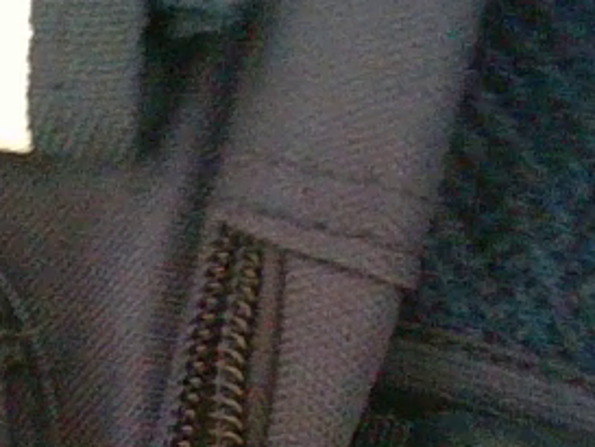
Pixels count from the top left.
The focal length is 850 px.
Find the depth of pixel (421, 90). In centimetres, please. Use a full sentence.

The distance between the lens and pixel (421, 90) is 8.5 centimetres.

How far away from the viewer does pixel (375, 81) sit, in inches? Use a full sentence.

Pixel (375, 81) lies at roughly 3.4 inches from the camera.

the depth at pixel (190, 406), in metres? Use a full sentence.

The camera is separated from pixel (190, 406) by 0.087 metres.

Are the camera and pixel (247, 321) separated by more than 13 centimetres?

No

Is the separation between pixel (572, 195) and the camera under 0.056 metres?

No

